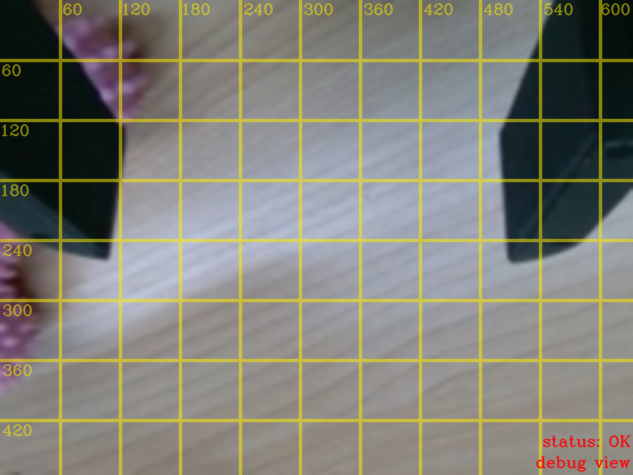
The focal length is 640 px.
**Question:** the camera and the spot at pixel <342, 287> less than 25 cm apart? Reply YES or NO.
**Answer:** YES.

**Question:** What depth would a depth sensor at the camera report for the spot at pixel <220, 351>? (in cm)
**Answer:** 20.0 cm.

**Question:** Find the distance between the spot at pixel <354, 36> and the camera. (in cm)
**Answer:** 15.0 cm.

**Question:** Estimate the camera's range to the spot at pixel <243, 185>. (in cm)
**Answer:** 17.2 cm.

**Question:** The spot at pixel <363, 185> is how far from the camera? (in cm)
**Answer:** 16.7 cm.

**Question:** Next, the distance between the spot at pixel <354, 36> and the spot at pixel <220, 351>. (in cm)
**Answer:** 10.4 cm.

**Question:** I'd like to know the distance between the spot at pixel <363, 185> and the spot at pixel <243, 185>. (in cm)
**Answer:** 3.2 cm.

